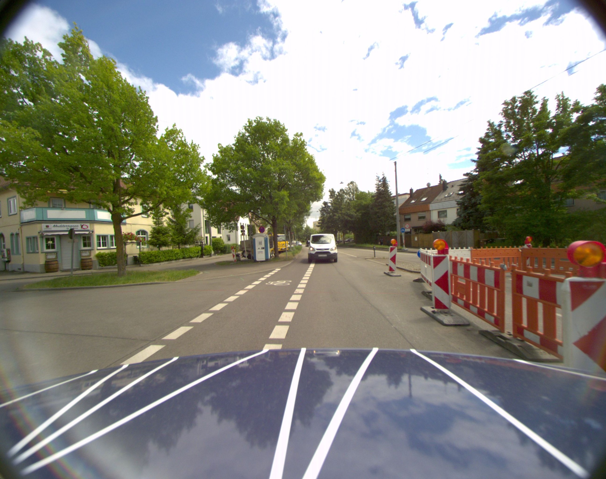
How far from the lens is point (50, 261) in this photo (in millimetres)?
16399

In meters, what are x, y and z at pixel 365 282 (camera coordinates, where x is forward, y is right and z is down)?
(8.28, 2.39, 1.59)

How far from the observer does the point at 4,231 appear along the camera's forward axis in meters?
19.1

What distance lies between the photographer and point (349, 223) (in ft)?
150

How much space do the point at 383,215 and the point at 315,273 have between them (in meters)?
31.8

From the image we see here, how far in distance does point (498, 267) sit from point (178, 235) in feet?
87.1

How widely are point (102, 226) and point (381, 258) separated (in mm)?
24642

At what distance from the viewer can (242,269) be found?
13228 millimetres

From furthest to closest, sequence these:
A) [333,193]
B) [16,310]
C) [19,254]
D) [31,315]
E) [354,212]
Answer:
1. [333,193]
2. [354,212]
3. [19,254]
4. [16,310]
5. [31,315]

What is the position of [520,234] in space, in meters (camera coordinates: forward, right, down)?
(14.32, 14.58, -0.54)

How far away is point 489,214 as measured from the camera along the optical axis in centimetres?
1931

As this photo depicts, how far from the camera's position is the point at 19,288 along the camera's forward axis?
428 inches

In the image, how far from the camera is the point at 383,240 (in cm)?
3884

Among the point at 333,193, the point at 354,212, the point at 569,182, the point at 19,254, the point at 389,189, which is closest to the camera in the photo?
the point at 569,182

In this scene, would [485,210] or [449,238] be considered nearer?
[485,210]

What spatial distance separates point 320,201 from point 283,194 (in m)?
4.74

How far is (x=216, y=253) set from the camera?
129ft

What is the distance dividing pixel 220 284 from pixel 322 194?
12967 millimetres

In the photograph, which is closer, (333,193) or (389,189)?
(389,189)

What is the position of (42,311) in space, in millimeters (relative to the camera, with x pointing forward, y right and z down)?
(6148, -7558, 2003)

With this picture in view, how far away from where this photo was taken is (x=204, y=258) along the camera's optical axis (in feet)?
95.0

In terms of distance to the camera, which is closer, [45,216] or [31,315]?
[31,315]

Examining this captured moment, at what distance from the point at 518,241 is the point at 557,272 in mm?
10905
